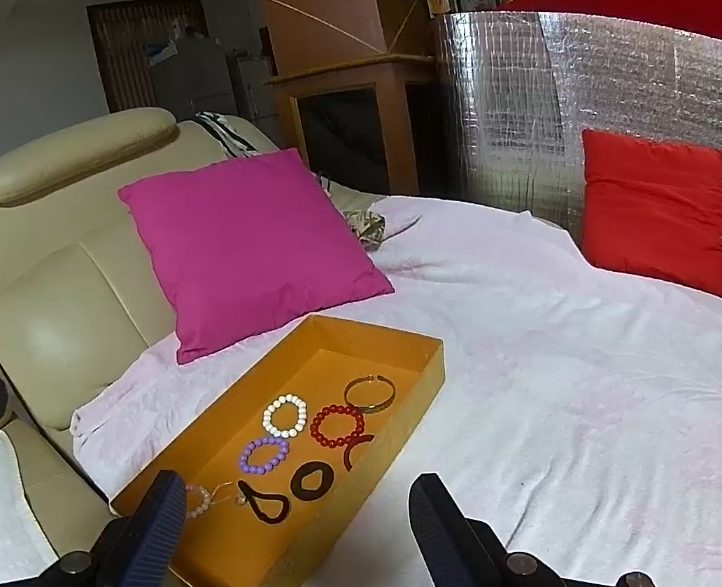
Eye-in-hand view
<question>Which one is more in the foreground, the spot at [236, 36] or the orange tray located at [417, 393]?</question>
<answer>The orange tray located at [417, 393].</answer>
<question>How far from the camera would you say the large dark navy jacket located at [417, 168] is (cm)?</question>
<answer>I can't spot any large dark navy jacket.</answer>
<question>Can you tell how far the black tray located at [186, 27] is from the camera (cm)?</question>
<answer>I can't tell, because I don't see any black tray.</answer>
